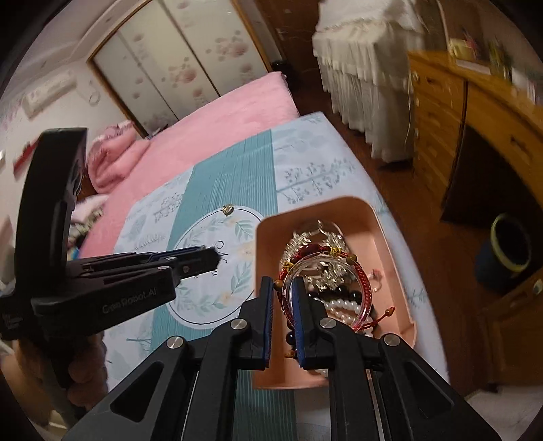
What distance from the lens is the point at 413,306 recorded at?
0.164 m

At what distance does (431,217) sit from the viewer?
841 millimetres

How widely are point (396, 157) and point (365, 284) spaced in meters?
1.192

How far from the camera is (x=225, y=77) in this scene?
6.586ft

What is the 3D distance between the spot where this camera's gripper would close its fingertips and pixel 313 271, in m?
0.081

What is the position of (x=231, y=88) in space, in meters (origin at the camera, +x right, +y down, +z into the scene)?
(-0.628, -1.866, 2.145)

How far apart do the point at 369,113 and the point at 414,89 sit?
41.0 cm

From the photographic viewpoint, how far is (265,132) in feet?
1.525

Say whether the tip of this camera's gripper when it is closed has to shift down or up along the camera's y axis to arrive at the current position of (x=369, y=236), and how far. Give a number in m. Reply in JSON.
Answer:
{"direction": "up", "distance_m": 0.033}

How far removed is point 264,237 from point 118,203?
1.421 m

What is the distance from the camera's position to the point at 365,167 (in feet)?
3.851

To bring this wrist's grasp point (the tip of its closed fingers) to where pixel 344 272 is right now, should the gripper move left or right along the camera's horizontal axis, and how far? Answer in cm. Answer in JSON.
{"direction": "right", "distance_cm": 5.9}

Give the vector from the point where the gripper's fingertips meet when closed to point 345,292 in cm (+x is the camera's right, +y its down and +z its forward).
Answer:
(6.1, 2.0, 5.8)

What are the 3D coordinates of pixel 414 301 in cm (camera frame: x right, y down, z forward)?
(13.2, 6.7, 16.6)

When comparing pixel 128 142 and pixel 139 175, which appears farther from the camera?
pixel 128 142

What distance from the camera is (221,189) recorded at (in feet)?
1.282

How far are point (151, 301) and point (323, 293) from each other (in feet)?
0.507

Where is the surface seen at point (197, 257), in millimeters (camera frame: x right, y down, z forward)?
(-64, 18, 148)

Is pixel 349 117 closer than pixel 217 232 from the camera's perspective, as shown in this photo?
No

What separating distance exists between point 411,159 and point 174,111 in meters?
2.890

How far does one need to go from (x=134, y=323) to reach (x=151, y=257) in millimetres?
255

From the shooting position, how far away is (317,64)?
2.333 metres

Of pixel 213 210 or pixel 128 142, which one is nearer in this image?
pixel 213 210

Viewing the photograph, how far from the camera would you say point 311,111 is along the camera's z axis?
1860 millimetres

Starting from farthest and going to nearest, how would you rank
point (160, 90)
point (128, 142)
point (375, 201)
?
point (160, 90)
point (128, 142)
point (375, 201)

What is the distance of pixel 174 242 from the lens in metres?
0.356

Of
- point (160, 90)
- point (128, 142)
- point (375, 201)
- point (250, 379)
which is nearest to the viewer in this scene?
point (250, 379)
